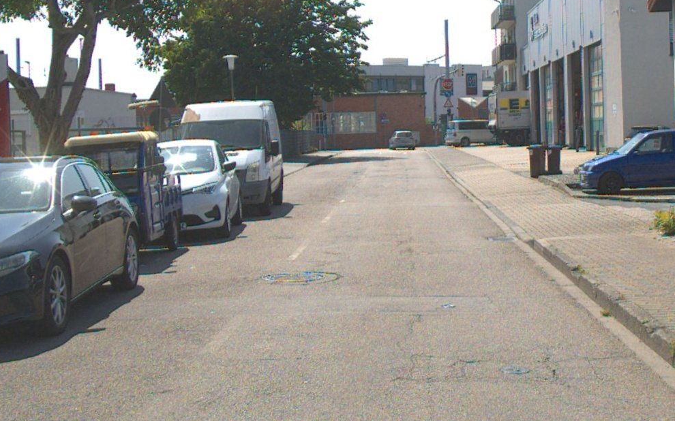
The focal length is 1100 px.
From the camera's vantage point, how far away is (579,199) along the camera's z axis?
969 inches

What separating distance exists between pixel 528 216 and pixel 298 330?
485 inches

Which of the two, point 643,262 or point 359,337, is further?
point 643,262

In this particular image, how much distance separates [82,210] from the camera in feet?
33.3

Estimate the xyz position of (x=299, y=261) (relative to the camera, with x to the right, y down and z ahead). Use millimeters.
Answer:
(-470, 606, 13917)

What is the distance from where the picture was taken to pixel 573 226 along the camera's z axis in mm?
17764

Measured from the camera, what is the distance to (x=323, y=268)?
13.2m

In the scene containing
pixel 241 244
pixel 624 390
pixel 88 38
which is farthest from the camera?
pixel 88 38

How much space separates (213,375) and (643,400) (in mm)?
2752

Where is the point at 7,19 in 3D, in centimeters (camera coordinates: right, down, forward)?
(-972, -540, 3318)

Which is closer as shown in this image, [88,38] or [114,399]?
[114,399]

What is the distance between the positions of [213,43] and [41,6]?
33328 mm

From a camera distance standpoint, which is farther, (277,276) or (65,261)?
(277,276)

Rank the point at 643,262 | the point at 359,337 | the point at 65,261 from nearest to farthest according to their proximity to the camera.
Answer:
the point at 359,337, the point at 65,261, the point at 643,262

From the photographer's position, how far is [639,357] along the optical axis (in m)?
7.63

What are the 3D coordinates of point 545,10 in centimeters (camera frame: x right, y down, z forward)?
(1248, -1149, 6515)

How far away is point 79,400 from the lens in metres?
6.82

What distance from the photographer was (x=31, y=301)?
8.81m

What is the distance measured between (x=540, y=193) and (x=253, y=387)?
68.2 ft

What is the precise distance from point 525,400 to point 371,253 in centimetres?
837

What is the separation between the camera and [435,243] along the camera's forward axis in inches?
644

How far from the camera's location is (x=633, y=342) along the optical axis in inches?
321

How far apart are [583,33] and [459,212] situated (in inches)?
1241
